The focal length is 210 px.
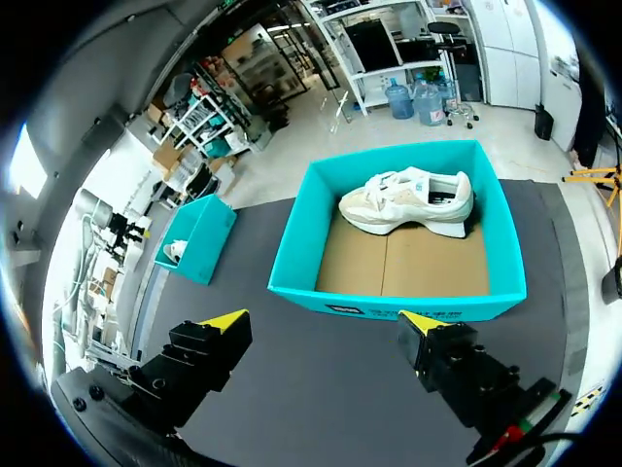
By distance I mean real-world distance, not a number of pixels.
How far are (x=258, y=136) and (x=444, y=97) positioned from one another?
2.792m

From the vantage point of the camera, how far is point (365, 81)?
7.182ft

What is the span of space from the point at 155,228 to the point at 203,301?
163.7 centimetres

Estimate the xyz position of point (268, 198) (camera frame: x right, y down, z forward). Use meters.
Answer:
(-0.615, -0.450, 2.164)

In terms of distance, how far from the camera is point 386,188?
1.229 feet

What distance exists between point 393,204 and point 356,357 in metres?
0.286

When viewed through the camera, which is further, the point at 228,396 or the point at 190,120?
the point at 190,120

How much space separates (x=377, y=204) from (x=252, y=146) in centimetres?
329.6

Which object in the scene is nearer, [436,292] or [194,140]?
[436,292]

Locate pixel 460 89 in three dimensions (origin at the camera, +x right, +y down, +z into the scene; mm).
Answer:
(1632, -1802, 1541)

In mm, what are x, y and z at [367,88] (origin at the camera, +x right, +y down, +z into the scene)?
(616, -2159, 2278)

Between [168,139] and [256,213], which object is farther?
[168,139]

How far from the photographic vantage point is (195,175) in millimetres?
1444

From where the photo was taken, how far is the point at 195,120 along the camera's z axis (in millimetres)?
2655

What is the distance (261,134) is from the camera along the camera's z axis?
3009 millimetres

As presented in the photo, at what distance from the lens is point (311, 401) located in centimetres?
30.8

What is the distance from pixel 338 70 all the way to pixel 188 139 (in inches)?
141.95

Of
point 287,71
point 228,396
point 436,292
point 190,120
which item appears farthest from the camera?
point 287,71

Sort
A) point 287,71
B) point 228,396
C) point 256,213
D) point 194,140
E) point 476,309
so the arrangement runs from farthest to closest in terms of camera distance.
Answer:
point 287,71 → point 194,140 → point 256,213 → point 228,396 → point 476,309

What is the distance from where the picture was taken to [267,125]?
311.4 centimetres

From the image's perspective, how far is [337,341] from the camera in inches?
14.07

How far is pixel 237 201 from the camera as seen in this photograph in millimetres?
2502

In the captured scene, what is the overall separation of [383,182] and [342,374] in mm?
376
